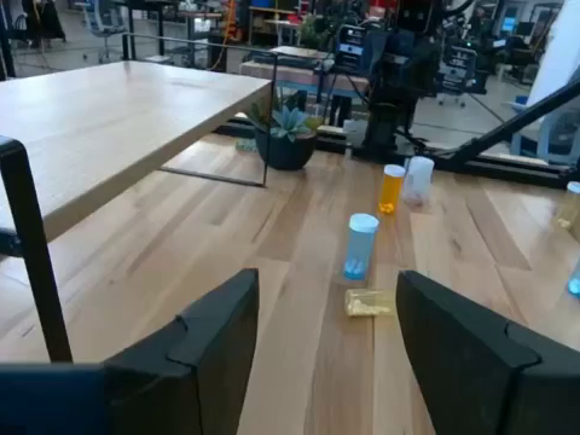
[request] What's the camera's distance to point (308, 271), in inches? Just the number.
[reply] 15.6
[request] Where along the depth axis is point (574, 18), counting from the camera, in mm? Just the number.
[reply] 2117
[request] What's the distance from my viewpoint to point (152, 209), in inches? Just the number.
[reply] 18.9
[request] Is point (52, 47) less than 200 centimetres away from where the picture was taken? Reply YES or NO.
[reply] NO
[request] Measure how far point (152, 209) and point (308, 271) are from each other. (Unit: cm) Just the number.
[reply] 21.3
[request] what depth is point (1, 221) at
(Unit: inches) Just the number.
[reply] 5.9
